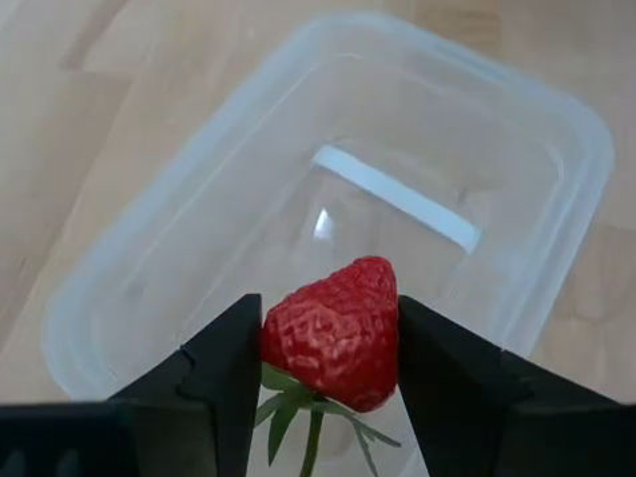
camera depth of the point at column 146, row 320: 17.5 cm
the point at column 380, row 28 depth: 17.2 cm
shallower of the point at column 378, row 349 and the point at column 2, row 173: the point at column 378, row 349
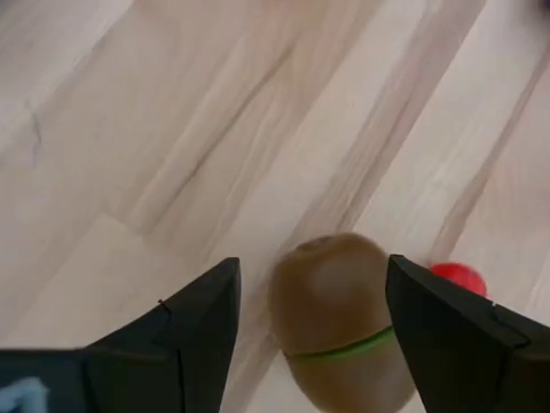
camera depth of the point at column 520, row 47: 20.4 cm
the point at column 395, row 137 depth: 18.1 cm
shallower of the point at column 13, row 186 and the point at column 235, row 328: the point at column 235, row 328
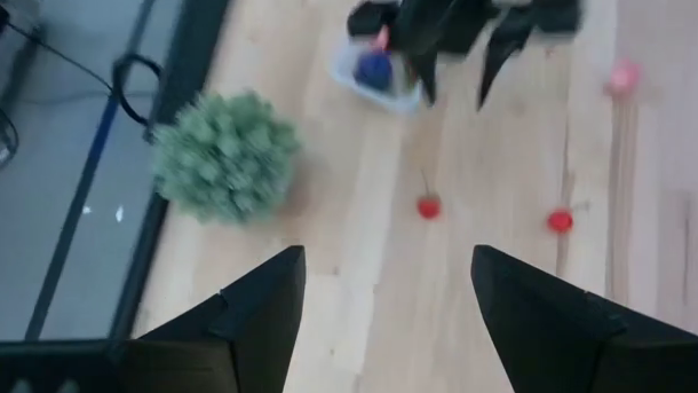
camera depth of the point at column 668, row 181: 38.5 cm
the point at column 635, row 187 depth: 39.1 cm
shallower of the point at column 69, row 362 and the point at column 431, row 311: the point at column 69, row 362
